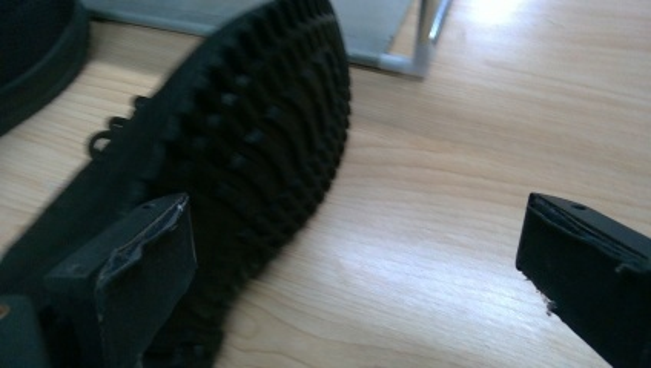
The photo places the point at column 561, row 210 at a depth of 76mm.
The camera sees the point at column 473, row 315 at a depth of 160mm.
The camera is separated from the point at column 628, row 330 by 61mm.
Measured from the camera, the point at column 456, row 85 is 239mm away.
